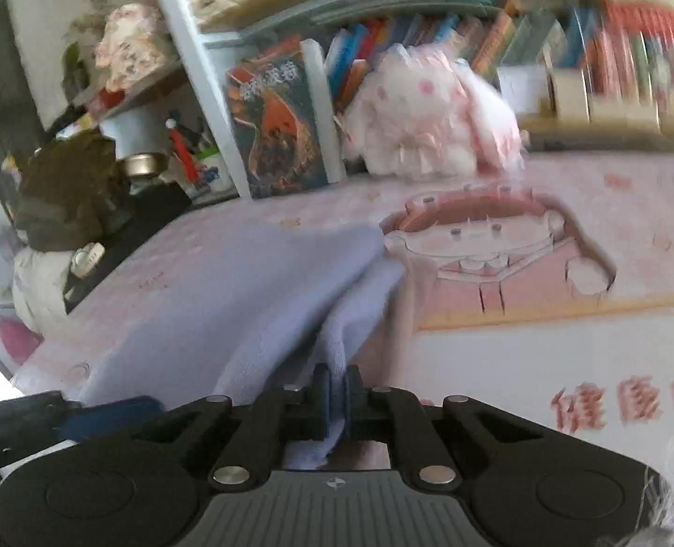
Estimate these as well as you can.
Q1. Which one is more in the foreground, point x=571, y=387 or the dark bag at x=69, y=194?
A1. Closer: point x=571, y=387

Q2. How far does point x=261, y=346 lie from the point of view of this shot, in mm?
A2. Depth: 133 millimetres.

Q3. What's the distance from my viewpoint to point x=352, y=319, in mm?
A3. 158 millimetres.

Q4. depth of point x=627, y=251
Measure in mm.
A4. It's roughly 200 millimetres from the lens.

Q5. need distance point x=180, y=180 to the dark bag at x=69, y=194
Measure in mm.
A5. Looks like 264 millimetres.

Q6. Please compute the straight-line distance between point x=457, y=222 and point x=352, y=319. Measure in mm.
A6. About 195 millimetres.

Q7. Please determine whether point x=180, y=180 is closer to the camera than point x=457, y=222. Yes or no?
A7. No.

